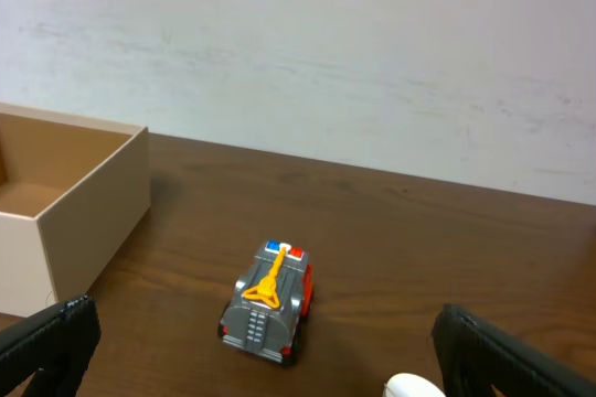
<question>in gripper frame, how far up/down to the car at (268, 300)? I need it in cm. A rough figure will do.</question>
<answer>9 down</answer>
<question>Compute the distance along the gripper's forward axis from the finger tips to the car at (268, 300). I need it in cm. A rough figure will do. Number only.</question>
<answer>11</answer>
